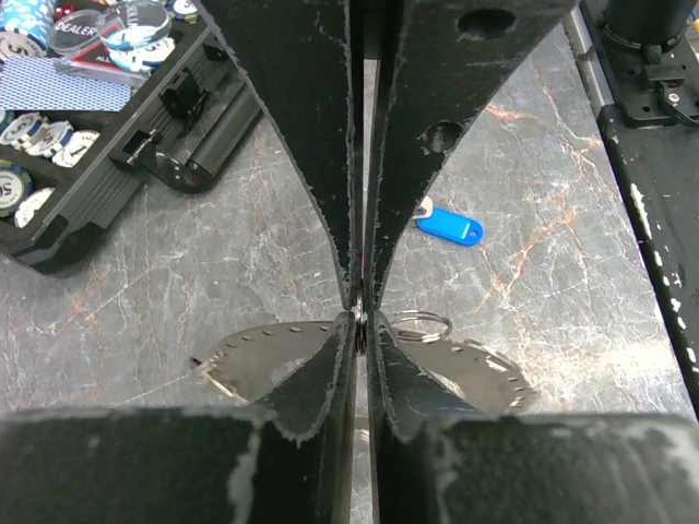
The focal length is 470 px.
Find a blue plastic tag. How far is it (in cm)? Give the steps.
Position in the image: (450, 226)
Edges: (426, 218), (481, 236)
Size in the image = √((481 − 426)² + (236 − 218)²) = 58 px
Actual size ≈ 4.1 cm
Depth = focal length × actual size / size in the image = 470 × 4.1 / 58 = 33.2 cm
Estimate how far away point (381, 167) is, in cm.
10.1
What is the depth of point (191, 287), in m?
0.34
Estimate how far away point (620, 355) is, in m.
0.29
